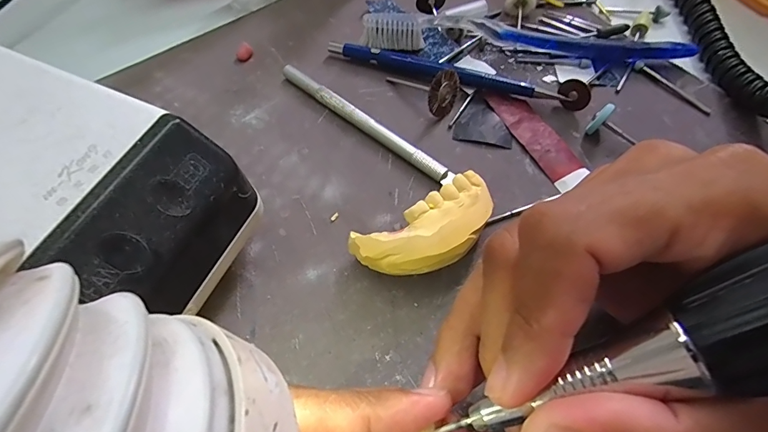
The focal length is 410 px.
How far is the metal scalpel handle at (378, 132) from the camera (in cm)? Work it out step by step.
Edge pixels: (283, 67), (451, 180)
True size across the line of sight ~ 10.9 cm
Apparent size = sqrt((451 - 283)**2 + (180 - 67)**2) = 202 px
Depth = focal length * true size / apparent size = 410 * 10.9 / 202 = 22.1 cm
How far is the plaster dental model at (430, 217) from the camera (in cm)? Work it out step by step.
Edge pixels: (362, 264), (490, 195)
True size across the line of sight ~ 6.3 cm
Apparent size = sqrt((490 - 362)**2 + (264 - 195)**2) = 145 px
Depth = focal length * true size / apparent size = 410 * 6.3 / 145 = 17.8 cm
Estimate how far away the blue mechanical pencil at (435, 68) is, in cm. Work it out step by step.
Edge pixels: (328, 43), (568, 99)
True size across the line of sight ~ 14.1 cm
Apparent size = sqrt((568 - 328)**2 + (99 - 43)**2) = 246 px
Depth = focal length * true size / apparent size = 410 * 14.1 / 246 = 23.5 cm
